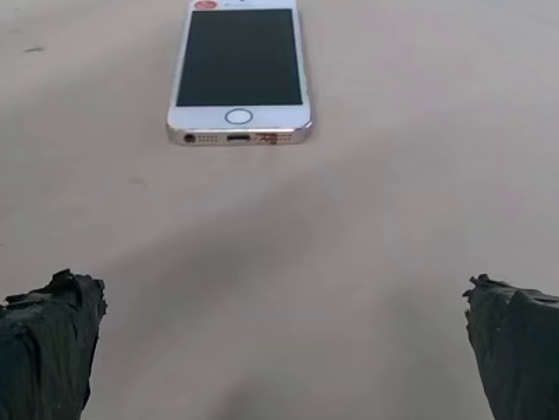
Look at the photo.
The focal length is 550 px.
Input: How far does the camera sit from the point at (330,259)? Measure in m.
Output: Approx. 0.173m
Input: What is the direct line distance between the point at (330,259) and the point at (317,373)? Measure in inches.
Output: Approx. 1.6in
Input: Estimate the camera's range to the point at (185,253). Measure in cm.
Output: Approx. 17.2cm
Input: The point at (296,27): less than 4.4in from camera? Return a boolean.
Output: False
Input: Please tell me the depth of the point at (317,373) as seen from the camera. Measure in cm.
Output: Approx. 14.2cm
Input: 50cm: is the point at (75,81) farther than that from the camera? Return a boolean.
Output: False
